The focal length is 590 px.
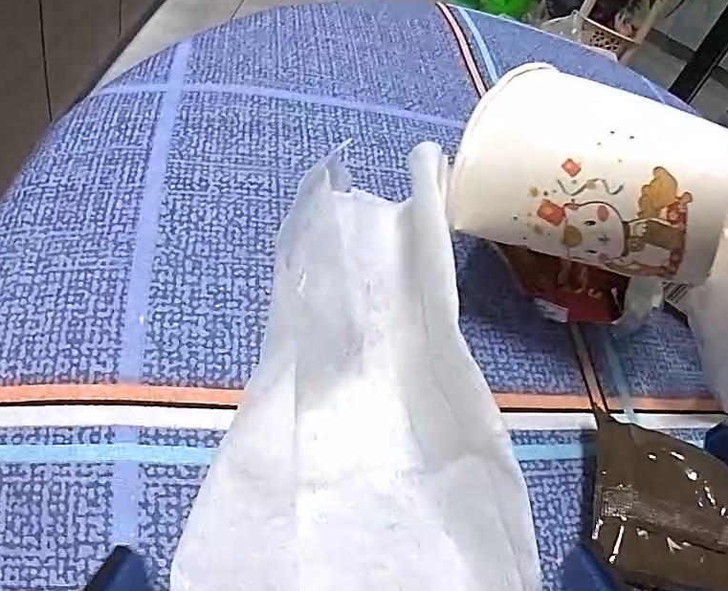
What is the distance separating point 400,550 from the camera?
12.8 cm

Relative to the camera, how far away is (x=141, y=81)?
0.245 m

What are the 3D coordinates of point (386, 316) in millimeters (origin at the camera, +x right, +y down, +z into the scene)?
(6, 6, 162)

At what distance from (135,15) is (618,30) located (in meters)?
1.402

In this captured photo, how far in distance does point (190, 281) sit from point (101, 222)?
0.042 meters

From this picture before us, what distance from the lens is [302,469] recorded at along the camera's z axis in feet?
0.445

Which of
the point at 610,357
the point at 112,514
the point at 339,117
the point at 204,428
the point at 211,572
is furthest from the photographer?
the point at 339,117

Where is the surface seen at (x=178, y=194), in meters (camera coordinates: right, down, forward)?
(-0.067, -0.038, 0.204)

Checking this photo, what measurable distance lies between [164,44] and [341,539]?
1420 mm

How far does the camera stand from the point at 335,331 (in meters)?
0.155

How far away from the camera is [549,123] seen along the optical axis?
0.545ft

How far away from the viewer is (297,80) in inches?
10.65

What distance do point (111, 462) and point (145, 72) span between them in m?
0.191

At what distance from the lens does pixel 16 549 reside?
12.0cm

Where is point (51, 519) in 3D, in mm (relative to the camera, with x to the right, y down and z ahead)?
(-82, 55, 127)

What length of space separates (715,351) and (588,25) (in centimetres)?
170.4

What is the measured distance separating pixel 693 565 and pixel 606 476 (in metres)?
0.046

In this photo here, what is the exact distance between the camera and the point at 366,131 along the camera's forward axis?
258 millimetres

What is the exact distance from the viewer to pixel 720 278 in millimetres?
169

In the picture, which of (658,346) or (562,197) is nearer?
(562,197)

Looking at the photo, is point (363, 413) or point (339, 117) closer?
point (363, 413)

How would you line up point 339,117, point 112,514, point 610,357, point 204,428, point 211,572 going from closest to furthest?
point 211,572 < point 112,514 < point 204,428 < point 610,357 < point 339,117

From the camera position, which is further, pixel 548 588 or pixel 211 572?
pixel 548 588
